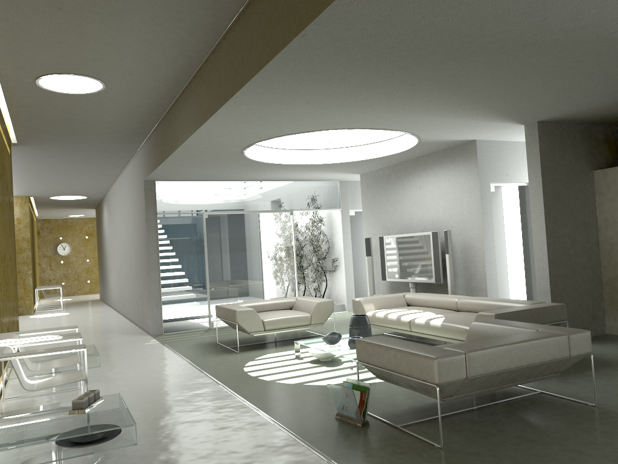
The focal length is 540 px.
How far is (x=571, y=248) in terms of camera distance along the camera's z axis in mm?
6662

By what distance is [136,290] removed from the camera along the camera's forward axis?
426 inches

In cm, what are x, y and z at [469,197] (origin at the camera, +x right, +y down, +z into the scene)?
(229, -50, 764)

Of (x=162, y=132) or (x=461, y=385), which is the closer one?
(x=461, y=385)

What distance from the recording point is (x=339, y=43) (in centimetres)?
365

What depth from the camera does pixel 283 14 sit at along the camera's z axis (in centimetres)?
366

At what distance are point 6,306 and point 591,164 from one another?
24.8ft

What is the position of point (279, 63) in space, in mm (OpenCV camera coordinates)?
(-217, -1250, 3966)

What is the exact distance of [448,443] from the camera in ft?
11.4

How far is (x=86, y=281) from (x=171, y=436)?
813 inches

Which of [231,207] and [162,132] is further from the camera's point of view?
[231,207]

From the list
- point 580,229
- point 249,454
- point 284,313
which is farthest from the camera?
point 284,313

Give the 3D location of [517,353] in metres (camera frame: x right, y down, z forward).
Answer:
(1.44, 0.84, 3.69)

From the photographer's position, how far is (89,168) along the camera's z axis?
11271mm

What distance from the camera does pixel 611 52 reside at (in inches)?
165

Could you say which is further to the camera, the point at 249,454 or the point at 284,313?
the point at 284,313

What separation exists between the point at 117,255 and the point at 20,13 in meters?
10.1

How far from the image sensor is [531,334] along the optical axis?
3.96m

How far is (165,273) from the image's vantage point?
9434mm

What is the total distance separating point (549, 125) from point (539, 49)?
2874 mm

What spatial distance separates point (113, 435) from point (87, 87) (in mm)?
4290

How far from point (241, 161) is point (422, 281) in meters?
3.34

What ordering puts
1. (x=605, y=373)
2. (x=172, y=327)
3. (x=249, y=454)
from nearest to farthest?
(x=249, y=454) → (x=605, y=373) → (x=172, y=327)
